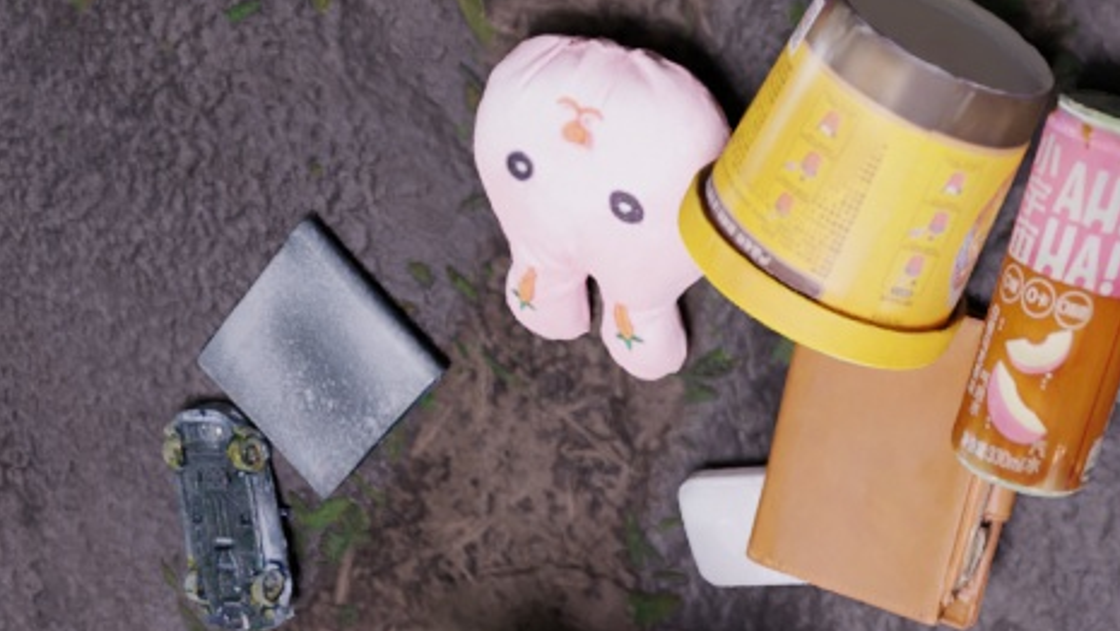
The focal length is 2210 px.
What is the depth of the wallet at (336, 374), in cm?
106.4
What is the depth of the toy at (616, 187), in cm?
93.4
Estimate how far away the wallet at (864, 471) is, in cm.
92.0
